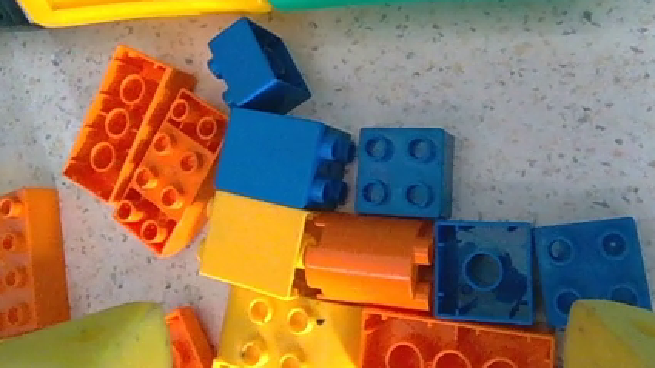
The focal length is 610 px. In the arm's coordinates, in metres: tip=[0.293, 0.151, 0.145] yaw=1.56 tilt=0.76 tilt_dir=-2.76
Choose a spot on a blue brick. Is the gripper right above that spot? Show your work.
Blue brick: at (483, 260)
Going straight down, the gripper lands at: (481, 289)
Gap right in the picture ≈ 0.001 m
Gap up in the picture ≈ 0.010 m
Picture right, in the arm's axes = (cos(yaw), sin(yaw)) = (cos(1.56), sin(1.56)) = (0.011, 1.000)
Picture up, in the arm's axes = (-sin(yaw), cos(yaw)) = (-1.000, 0.011)
Move = gap right · picture right + gap up · picture up = 0.001 · (0.011, 1.000) + 0.010 · (-1.000, 0.011) = (-0.010, 0.001) m
Target = tip + move = (0.293, 0.151) + (-0.010, 0.001) = (0.283, 0.152) m
Length of the move = √((-0.010)² + 0.001²) = 0.010 m
Lined up (within 0.02 m)? 0.010 < 0.02, so yes
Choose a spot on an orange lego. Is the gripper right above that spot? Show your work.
Orange lego: at (20, 237)
Going straight down, the gripper lands at: (481, 289)
Gap right in the picture ≈ -0.204 m
Gap up in the picture ≈ 0.019 m
Picture right, in the arm's axes = (cos(yaw), sin(yaw)) = (cos(1.56), sin(1.56)) = (0.011, 1.000)
Picture up, in the arm's axes = (-sin(yaw), cos(yaw)) = (-1.000, 0.011)
Move = gap right · picture right + gap up · picture up = -0.204 · (0.011, 1.000) + 0.019 · (-1.000, 0.011) = (-0.021, -0.204) m
Target = tip + move = (0.293, 0.151) + (-0.021, -0.204) = (0.272, -0.053) m
Length of the move = √((-0.021)² + (-0.204)²) = 0.205 m
Lined up (within 0.02 m)? 0.205 ≥ 0.02, so no
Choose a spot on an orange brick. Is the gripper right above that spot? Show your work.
Orange brick: at (141, 86)
Going straight down, the gripper lands at: (481, 289)
Gap right in the picture ≈ -0.146 m
Gap up in the picture ≈ 0.083 m
Picture right, in the arm's axes = (cos(yaw), sin(yaw)) = (cos(1.56), sin(1.56)) = (0.011, 1.000)
Picture up, in the arm's axes = (-sin(yaw), cos(yaw)) = (-1.000, 0.011)
Move = gap right · picture right + gap up · picture up = -0.146 · (0.011, 1.000) + 0.083 · (-1.000, 0.011) = (-0.085, -0.145) m
Target = tip + move = (0.293, 0.151) + (-0.085, -0.145) = (0.208, 0.006) m
Length of the move = √((-0.085)² + (-0.145)²) = 0.168 m
Lined up (within 0.02 m)? 0.168 ≥ 0.02, so no
